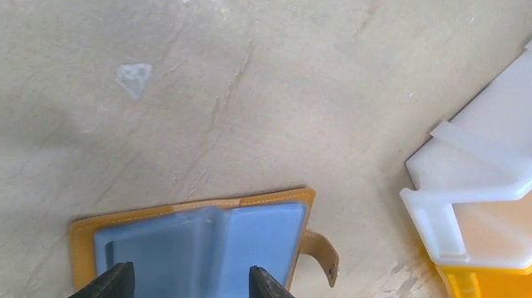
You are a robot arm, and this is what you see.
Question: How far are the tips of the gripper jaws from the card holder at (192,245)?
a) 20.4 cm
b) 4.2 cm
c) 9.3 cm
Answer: c)

